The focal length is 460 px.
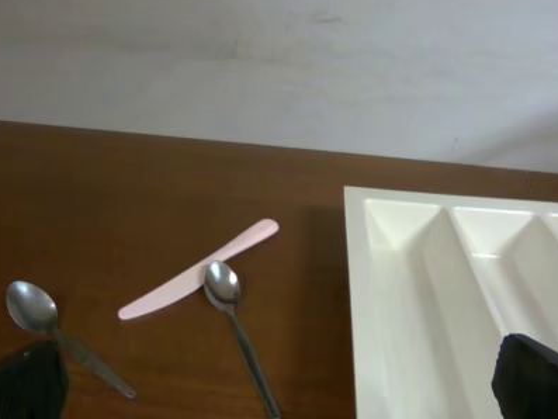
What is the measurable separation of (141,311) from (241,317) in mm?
75

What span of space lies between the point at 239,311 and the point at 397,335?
0.119 metres

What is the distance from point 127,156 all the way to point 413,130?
371 millimetres

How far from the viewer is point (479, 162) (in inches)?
23.51

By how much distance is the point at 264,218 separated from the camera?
0.467 metres

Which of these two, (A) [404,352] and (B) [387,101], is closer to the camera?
(A) [404,352]

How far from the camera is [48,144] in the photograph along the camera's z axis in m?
0.604

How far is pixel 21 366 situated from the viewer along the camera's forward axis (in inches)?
3.24

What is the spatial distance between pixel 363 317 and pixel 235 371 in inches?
3.64

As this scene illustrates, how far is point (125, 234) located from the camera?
433 millimetres

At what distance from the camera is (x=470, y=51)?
534mm

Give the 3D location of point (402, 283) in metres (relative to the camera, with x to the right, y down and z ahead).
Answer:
(0.106, 0.063, 0.390)

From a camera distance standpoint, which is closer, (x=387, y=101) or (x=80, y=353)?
(x=80, y=353)

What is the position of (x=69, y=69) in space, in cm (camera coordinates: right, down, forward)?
(-28.6, -19.1, 62.0)

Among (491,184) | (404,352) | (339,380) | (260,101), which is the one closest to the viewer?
(339,380)

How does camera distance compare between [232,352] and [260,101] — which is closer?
[232,352]

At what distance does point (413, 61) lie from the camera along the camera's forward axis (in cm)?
55.0

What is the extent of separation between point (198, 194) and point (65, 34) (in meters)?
0.306

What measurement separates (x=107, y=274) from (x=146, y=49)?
337 millimetres

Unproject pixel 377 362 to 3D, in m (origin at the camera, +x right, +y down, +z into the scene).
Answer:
(0.054, 0.084, 0.252)

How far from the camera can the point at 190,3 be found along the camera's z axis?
1.826 feet

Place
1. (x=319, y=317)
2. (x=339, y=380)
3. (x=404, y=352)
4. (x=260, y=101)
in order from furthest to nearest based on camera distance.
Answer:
(x=260, y=101) > (x=319, y=317) > (x=404, y=352) > (x=339, y=380)

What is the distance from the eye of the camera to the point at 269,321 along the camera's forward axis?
0.344m
